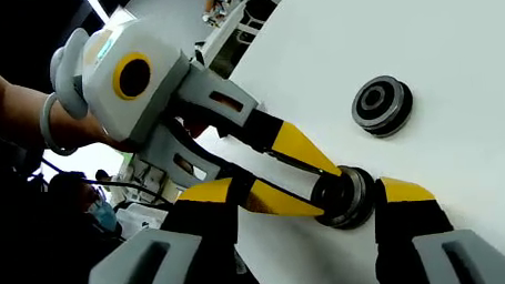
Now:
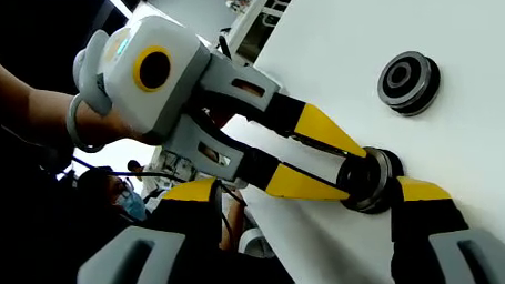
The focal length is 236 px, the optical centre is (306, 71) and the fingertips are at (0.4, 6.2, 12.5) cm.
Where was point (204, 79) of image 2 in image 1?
[182, 89]
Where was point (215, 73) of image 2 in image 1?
[194, 85]
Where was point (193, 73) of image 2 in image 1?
[171, 83]
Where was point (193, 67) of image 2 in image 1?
[172, 76]
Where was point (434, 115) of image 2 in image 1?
[407, 137]
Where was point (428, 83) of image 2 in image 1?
[401, 107]
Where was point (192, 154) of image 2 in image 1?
[168, 165]
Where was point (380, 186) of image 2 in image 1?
[354, 203]
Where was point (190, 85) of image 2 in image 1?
[167, 95]
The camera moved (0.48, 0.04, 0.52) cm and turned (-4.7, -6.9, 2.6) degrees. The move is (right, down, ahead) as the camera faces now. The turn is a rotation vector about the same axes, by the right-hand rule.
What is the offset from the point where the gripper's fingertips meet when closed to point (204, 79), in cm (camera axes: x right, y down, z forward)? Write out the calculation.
Match in image 1: (182, 89)
Lens distortion: too large to triangulate
Depth by eye: about 15.5 cm
Right of the camera: about -7.1 cm
Down from the camera: about 0.5 cm
Offset = (right, down, depth) - fingertips = (-7.1, 0.5, 15.5) - (0.4, 6.2, 12.5) = (-7.5, -5.7, 3.0) cm
If I closed now, would that point be between the fingertips? no
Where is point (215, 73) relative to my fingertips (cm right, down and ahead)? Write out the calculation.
Match in image 1: (194, 85)
Lens distortion: too large to triangulate
Depth by eye: about 15.7 cm
Right of the camera: about -6.3 cm
Down from the camera: about 0.1 cm
Offset = (right, down, depth) - fingertips = (-6.3, 0.1, 15.7) - (0.4, 6.2, 12.5) = (-6.7, -6.1, 3.2) cm
If I closed now, would that point be between the fingertips? no
